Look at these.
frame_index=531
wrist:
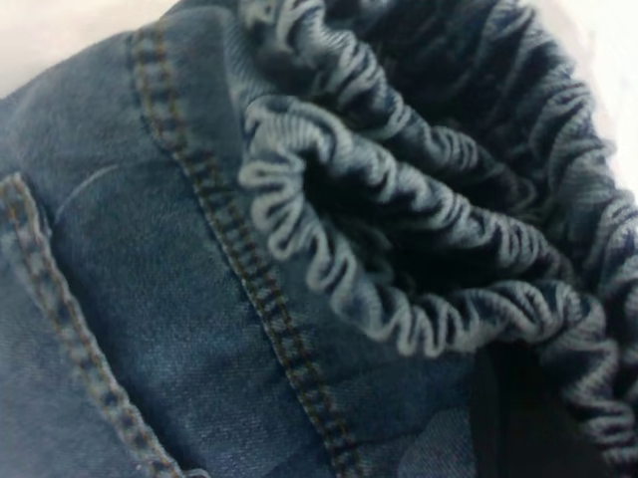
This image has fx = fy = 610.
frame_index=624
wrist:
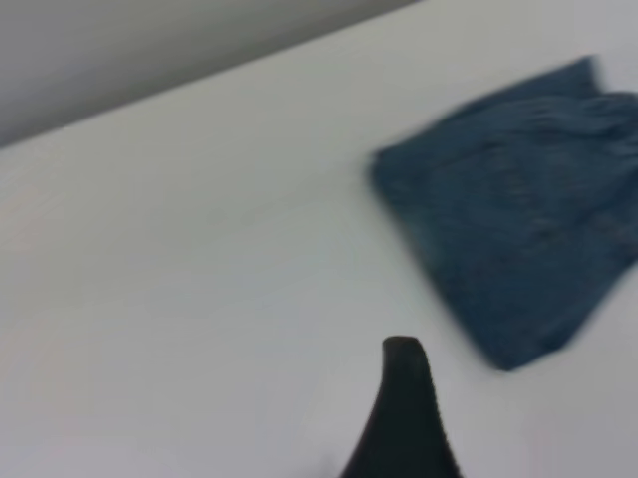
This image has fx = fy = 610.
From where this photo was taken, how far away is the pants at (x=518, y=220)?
56.3cm

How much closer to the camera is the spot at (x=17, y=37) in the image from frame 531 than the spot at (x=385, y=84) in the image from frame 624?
38.9cm

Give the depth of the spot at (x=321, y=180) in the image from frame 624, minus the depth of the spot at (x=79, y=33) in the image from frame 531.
34.0cm

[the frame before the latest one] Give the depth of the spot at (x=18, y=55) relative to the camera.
28.5cm

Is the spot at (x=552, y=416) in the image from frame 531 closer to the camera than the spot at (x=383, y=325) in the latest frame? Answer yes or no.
Yes

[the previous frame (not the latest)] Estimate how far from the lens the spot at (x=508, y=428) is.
9.2cm

